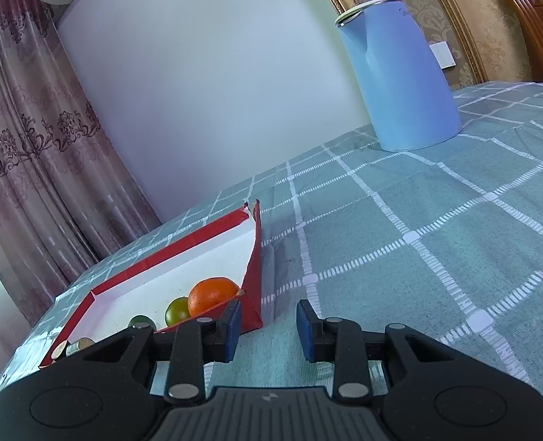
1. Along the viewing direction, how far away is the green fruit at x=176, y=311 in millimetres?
231
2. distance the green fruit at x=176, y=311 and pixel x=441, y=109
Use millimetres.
422
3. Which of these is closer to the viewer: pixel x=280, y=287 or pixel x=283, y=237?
pixel x=280, y=287
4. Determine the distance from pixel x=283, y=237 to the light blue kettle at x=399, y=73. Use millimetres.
282
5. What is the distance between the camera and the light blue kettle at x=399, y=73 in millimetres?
339
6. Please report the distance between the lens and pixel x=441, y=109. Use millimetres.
344
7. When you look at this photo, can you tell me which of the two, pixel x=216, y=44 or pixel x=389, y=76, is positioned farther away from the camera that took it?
pixel x=216, y=44
